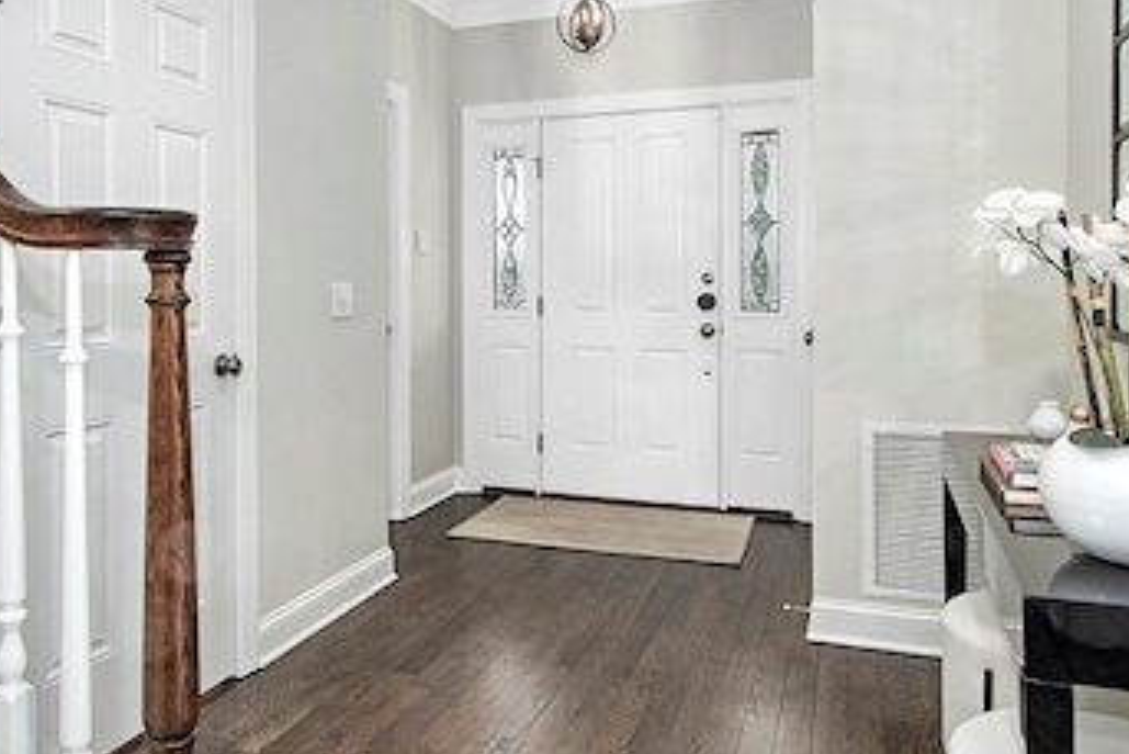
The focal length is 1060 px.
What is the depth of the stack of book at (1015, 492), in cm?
199.0
